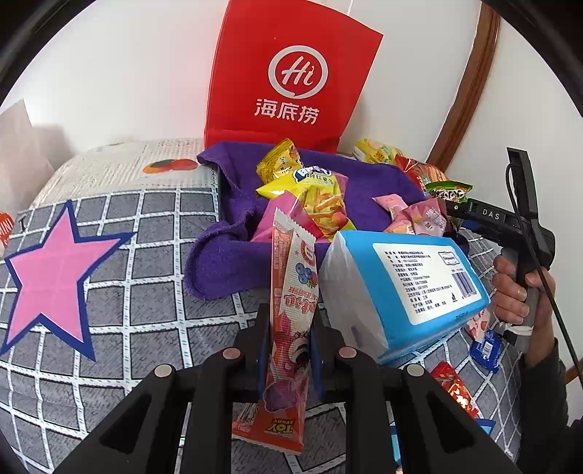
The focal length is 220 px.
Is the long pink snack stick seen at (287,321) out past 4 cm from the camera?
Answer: yes
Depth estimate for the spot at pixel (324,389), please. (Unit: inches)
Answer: That's 2.5 in.
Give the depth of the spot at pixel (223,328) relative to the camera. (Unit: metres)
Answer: The spot at pixel (223,328) sits about 0.139 m away.
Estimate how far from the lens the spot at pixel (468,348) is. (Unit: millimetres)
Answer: It's 165 mm away.
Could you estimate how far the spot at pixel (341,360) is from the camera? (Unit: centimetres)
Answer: 7.2 cm.
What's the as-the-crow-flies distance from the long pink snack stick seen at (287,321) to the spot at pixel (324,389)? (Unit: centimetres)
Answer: My estimate is 3.6 cm.
